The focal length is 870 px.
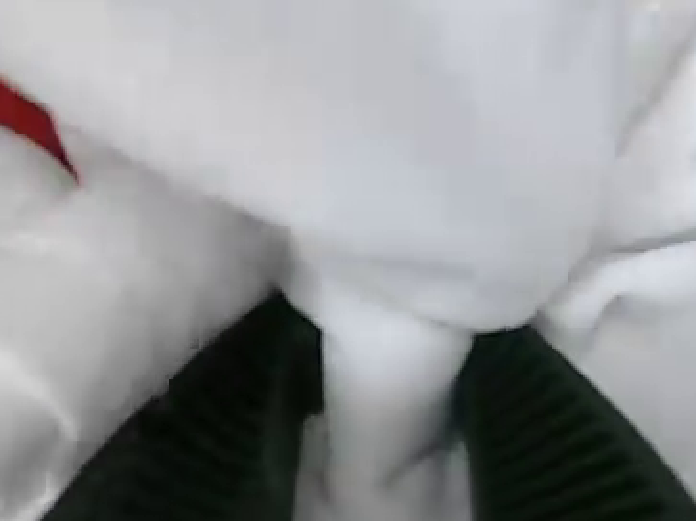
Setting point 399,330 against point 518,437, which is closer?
point 518,437

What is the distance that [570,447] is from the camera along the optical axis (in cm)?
9.7

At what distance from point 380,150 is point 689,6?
54 mm

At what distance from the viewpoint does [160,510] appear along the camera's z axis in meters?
0.09

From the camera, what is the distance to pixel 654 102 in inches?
5.33

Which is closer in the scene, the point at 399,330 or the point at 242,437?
the point at 242,437

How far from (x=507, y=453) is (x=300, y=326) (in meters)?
0.04

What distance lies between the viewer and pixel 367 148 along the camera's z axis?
0.13 m

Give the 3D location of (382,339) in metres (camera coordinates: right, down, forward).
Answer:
(0.005, 0.011, 0.124)

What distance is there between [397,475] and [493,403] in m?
0.03

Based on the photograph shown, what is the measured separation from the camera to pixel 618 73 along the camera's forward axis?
0.436ft

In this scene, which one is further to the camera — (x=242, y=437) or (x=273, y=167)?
(x=273, y=167)

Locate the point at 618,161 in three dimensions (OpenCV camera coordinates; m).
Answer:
(0.044, -0.016, 0.137)

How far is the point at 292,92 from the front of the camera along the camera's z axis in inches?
4.95

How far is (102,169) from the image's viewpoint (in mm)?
135

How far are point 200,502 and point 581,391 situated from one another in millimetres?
46

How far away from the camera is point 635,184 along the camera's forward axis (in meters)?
0.14
